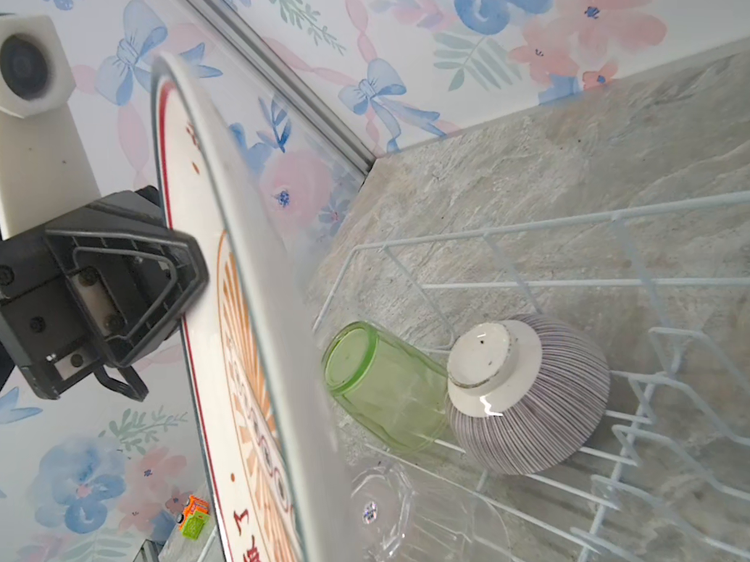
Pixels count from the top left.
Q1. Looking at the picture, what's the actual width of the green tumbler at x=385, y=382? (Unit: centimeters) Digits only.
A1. 7.1

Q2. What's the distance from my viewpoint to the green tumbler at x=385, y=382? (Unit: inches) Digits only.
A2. 14.6

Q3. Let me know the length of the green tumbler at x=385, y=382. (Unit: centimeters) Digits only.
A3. 11.5

